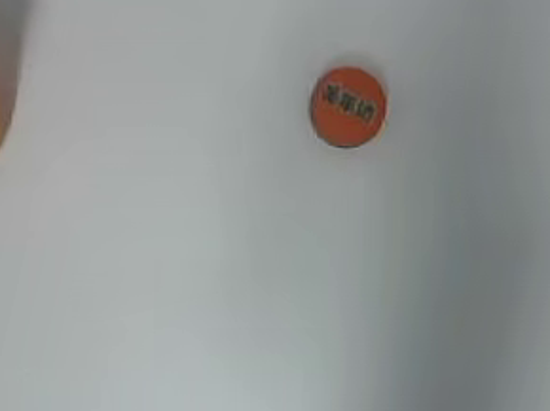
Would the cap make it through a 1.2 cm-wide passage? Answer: Nope
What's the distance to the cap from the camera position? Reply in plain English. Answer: Looking through the camera, the cap is about 34.9 cm away.
